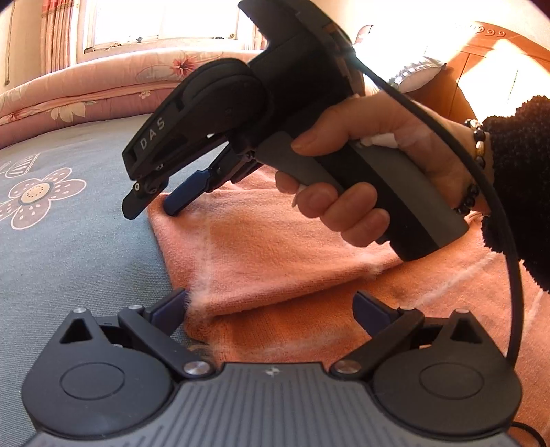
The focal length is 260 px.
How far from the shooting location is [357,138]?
0.394 feet

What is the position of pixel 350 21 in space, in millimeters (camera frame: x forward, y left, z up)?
(1396, -600, 1610)

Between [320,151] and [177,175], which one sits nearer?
[320,151]

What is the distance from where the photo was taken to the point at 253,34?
1.671m

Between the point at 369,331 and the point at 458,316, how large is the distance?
4.8 cm

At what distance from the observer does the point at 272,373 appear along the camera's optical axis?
0.059 meters

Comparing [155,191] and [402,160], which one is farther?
[155,191]

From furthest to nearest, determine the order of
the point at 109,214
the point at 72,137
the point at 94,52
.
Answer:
1. the point at 94,52
2. the point at 72,137
3. the point at 109,214

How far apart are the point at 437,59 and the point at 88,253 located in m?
1.352

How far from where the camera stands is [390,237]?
0.423ft

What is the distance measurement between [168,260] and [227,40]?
7.913 ft

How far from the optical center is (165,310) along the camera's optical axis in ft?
0.349

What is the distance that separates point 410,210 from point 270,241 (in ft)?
0.347

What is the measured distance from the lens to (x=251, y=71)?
10.9 cm

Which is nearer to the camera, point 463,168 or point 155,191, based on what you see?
point 463,168

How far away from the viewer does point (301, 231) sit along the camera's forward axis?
209 mm

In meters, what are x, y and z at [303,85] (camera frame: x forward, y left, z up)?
(0.114, -0.015, 0.074)

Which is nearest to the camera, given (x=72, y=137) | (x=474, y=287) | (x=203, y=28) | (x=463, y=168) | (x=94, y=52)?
(x=463, y=168)

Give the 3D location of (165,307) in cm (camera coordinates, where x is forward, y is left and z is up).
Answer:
(10.7, 4.9, -3.4)

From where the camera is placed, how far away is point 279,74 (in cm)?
10.6

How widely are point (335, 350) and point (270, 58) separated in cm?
15.8

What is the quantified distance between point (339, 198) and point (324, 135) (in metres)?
0.034

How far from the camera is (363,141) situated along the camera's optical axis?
11.9 cm
